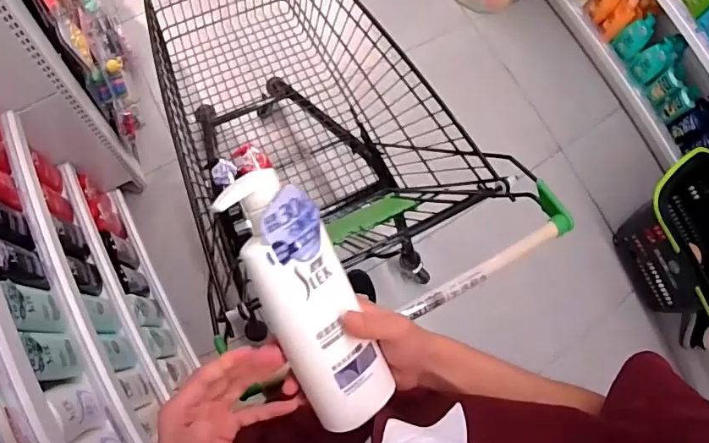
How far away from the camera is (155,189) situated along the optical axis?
1624 millimetres

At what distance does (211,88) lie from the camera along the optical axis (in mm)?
1189

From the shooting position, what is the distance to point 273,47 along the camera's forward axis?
1214 millimetres

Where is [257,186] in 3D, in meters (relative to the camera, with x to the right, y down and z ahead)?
(-0.069, -0.025, 0.367)

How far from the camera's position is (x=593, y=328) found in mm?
1652

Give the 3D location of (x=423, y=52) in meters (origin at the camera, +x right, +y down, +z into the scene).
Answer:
(0.246, -0.575, 1.714)

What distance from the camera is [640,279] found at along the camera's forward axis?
166.6 cm

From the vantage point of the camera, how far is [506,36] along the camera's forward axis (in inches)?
73.21

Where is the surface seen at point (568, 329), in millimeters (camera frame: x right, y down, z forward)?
(731, 390, 1652)

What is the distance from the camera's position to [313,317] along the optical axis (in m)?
0.38

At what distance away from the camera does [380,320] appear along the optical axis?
0.40m

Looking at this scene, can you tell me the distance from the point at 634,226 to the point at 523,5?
3.281 ft

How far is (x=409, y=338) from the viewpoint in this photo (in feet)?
1.38

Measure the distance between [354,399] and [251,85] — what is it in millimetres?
980
